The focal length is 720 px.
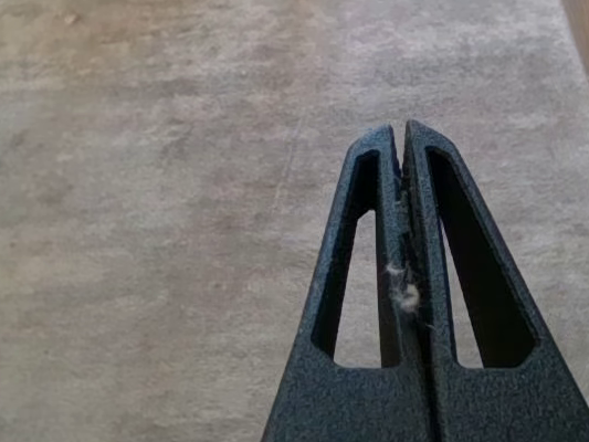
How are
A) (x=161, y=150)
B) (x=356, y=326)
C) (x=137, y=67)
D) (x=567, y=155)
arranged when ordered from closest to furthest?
(x=356, y=326)
(x=567, y=155)
(x=161, y=150)
(x=137, y=67)

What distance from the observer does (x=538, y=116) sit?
101.6cm

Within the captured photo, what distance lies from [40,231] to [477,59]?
27.27 inches

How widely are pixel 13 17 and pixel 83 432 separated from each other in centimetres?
78.3

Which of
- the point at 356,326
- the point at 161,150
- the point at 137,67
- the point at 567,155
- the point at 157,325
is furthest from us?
the point at 137,67

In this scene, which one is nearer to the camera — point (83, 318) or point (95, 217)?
point (83, 318)

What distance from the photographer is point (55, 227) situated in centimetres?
99.6

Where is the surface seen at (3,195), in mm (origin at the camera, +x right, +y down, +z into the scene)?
(-410, -37, 1036)

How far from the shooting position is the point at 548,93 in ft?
3.411

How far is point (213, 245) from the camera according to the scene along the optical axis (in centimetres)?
95.0

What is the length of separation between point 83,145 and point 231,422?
1.605 ft

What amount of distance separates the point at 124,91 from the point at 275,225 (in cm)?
36.5

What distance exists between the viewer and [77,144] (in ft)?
3.535

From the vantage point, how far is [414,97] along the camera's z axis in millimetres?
1061

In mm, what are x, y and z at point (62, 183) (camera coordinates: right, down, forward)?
(-329, -53, 1038)

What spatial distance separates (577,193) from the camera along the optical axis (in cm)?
93.4

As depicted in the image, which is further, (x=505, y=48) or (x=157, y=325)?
(x=505, y=48)

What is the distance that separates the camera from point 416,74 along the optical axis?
3.582 ft

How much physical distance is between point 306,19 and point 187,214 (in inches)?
16.61

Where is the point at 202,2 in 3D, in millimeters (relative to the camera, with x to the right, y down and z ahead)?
(-159, -380, 1242)

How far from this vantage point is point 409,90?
107.1 centimetres

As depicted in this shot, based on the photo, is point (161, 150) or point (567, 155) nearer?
point (567, 155)

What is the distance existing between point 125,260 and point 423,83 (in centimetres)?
50.7
